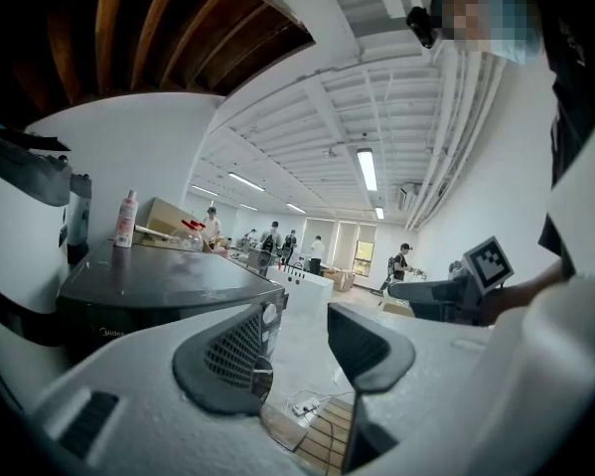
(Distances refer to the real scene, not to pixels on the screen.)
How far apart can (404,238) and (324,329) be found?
12.365 ft

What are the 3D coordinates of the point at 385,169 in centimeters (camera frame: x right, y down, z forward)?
(144.7, -111.5, 210.5)

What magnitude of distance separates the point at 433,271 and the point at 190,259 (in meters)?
3.637

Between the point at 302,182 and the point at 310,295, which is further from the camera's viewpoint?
the point at 302,182

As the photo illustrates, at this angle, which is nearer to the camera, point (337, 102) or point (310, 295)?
point (337, 102)

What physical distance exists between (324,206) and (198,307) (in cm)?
474.3

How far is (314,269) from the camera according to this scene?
4622 mm

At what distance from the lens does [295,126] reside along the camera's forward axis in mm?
1859

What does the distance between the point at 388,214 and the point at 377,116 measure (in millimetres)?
3855

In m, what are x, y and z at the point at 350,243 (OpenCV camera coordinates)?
(1.683, 0.197, 4.645)

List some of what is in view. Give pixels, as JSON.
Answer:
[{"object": "power strip", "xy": [304, 410]}]

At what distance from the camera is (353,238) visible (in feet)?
15.282

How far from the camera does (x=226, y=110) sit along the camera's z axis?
4.548ft

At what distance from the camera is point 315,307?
2.763m

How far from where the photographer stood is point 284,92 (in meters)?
1.122

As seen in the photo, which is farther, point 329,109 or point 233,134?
point 233,134

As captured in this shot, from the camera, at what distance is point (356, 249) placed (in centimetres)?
456.5

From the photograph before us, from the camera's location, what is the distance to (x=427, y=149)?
4.432 ft
